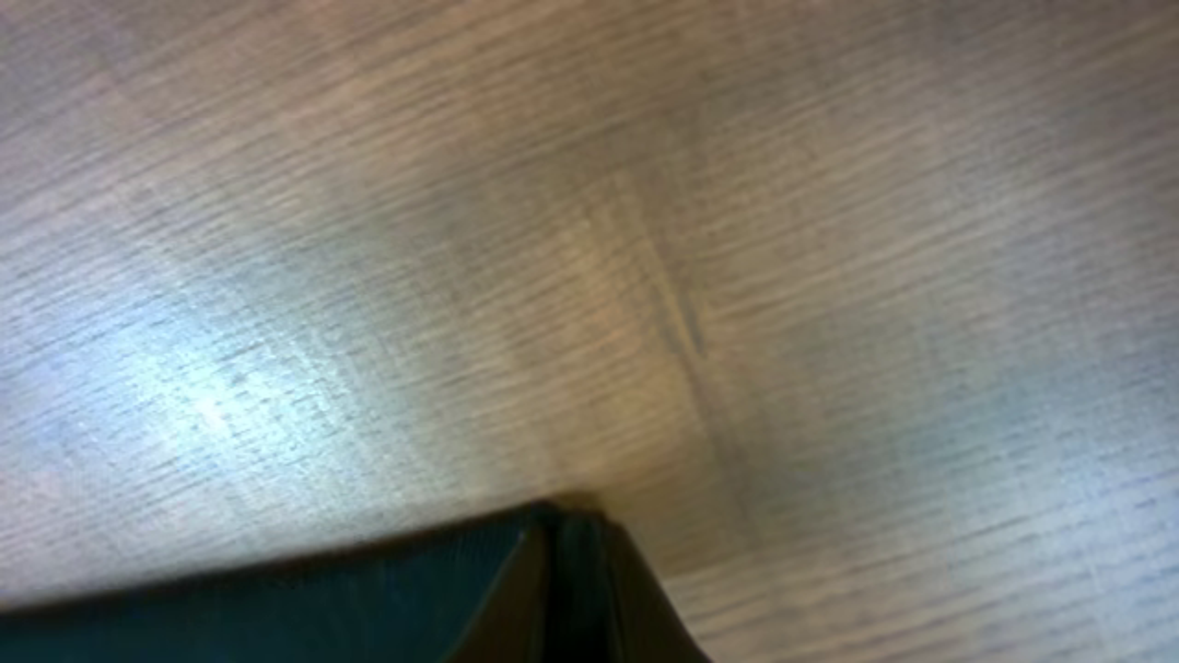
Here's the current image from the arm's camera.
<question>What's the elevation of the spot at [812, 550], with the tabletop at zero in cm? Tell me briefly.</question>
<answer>Relative to the tabletop, the height of the spot at [812, 550] is 0.0 cm.</answer>
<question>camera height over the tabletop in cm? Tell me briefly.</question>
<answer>The camera is 9.3 cm above the tabletop.</answer>
